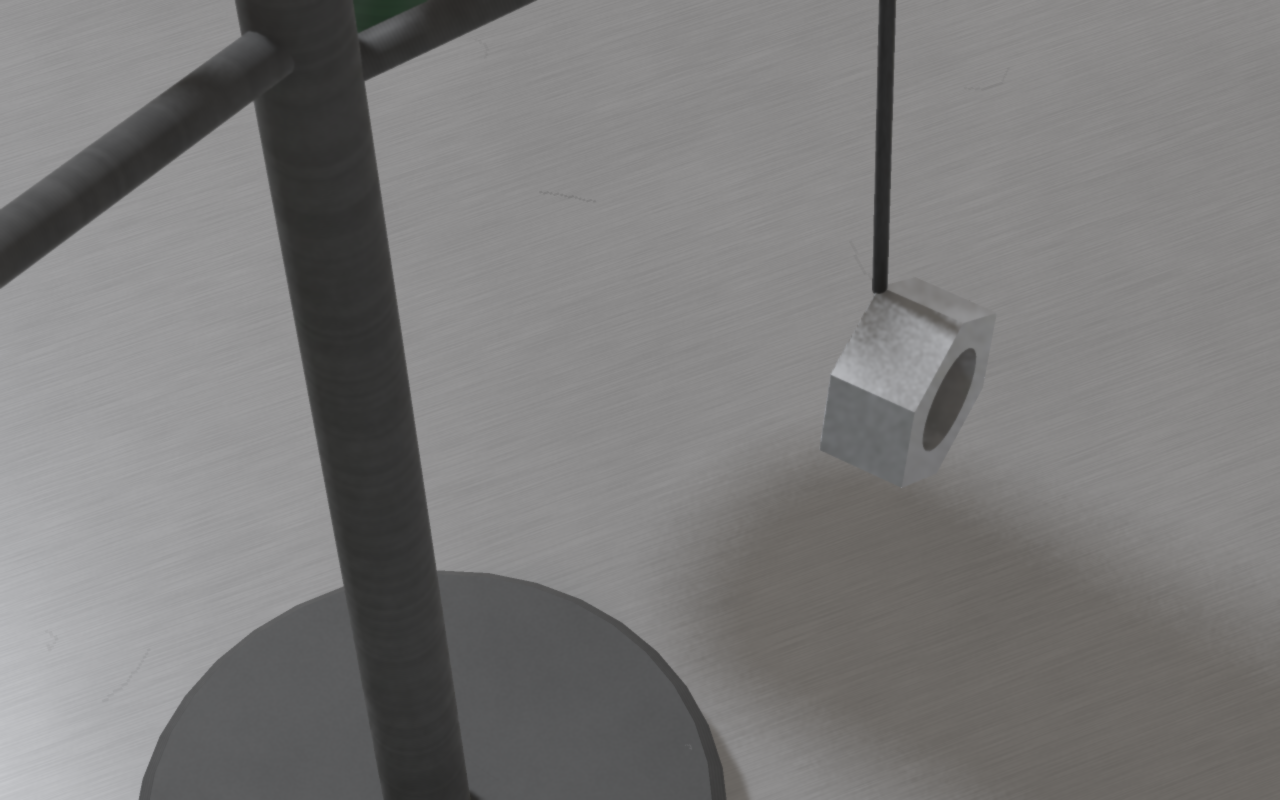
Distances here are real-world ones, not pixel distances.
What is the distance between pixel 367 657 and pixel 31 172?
0.223m

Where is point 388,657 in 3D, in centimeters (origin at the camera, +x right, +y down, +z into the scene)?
(-4.5, 4.6, 64.8)

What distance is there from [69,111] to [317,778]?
0.664 feet

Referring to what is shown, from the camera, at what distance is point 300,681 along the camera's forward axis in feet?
2.386

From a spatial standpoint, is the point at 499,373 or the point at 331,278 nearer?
the point at 331,278

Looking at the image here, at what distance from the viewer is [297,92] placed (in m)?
0.525

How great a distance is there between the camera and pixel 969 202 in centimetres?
81.3

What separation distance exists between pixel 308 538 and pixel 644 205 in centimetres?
11.5

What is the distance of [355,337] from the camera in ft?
1.879

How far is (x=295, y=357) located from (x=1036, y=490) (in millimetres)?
165

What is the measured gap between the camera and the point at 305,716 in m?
0.722

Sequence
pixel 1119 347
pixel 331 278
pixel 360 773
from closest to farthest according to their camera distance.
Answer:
pixel 331 278, pixel 360 773, pixel 1119 347

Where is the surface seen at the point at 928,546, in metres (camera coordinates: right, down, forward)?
(0.061, 0.031, 0.758)

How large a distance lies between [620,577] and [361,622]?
0.123 metres

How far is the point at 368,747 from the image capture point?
717mm

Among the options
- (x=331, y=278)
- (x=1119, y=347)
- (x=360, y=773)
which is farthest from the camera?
(x=1119, y=347)

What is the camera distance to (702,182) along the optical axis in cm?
82.0

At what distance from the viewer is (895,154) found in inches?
32.39

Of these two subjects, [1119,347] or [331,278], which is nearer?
[331,278]

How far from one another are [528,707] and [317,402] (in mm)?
148

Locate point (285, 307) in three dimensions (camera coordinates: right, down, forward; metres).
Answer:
(-0.079, -0.021, 0.803)

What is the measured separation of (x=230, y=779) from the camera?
0.714 m
